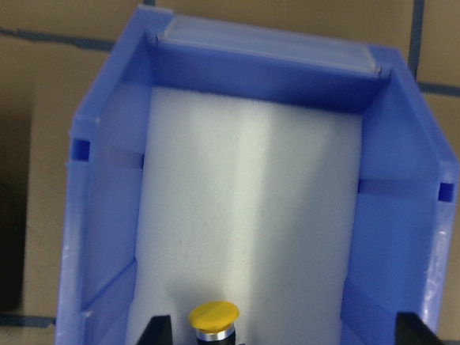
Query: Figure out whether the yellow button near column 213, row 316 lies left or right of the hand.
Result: left
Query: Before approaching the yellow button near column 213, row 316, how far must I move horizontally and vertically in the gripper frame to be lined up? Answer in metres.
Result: left by 0.043, down by 0.050
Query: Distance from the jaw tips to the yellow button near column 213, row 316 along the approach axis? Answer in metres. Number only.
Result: 0.110
